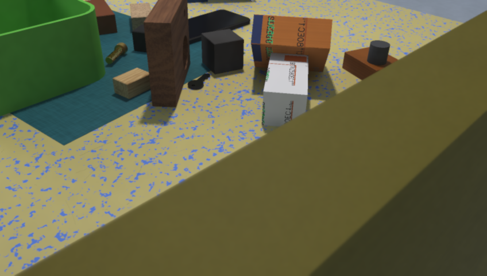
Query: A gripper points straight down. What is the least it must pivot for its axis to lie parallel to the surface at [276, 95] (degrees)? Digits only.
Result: 1
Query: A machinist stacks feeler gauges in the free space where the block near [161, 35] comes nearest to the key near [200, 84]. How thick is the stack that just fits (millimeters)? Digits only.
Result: 5
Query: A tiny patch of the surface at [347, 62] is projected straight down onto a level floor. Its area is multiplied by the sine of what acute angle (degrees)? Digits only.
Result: 0
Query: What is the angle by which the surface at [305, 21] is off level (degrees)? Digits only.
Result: 47
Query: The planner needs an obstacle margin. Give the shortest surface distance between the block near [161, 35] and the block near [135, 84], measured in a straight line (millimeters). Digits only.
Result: 8
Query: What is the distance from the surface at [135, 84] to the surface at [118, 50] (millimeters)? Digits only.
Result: 111
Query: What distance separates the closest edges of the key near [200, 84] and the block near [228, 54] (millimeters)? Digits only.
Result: 7
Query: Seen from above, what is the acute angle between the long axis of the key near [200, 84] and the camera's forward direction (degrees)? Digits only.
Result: 24
